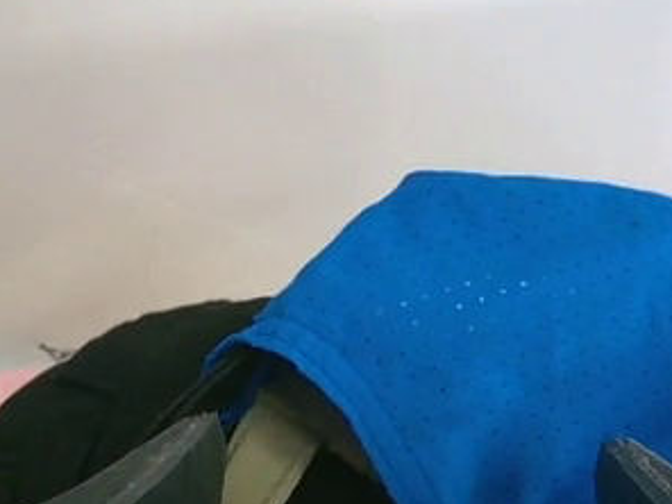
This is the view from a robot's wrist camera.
From where the picture was taken, the surface at x=105, y=12 is about 45.3 cm away.
Judging by eye, the surface at x=557, y=246 is 17.1 cm from the camera.
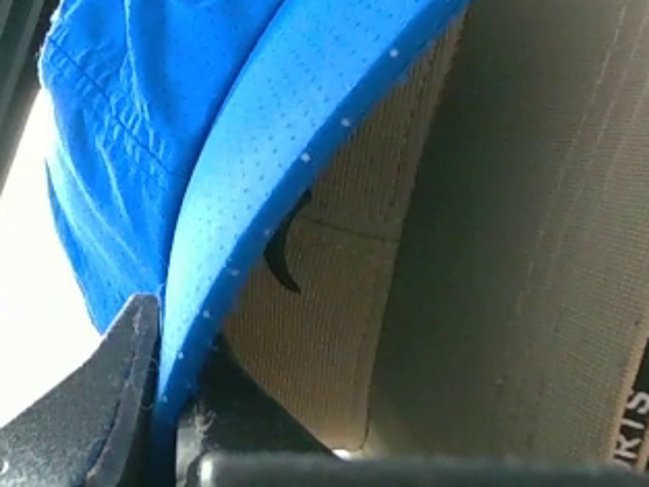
From where the picture was taken, the surface at x=324, y=423 is about 19.3 cm away.
Judging by eye, the surface at x=1, y=226 is 304.2 cm from the camera.
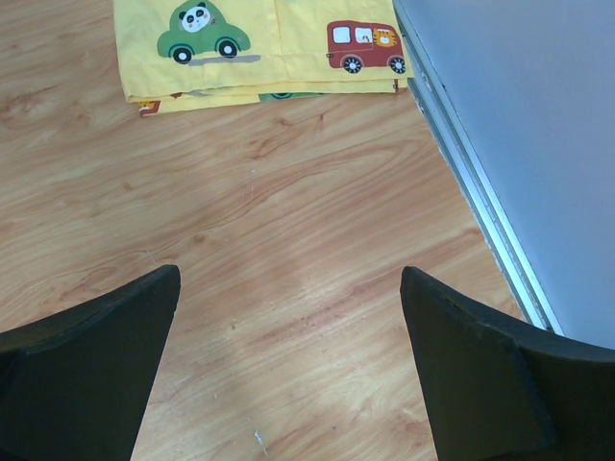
From where the picture was taken, the surface at x=383, y=269 is about 37.3 cm away.
Judging by eye, the surface at x=527, y=309 is 39.5 cm from the camera.
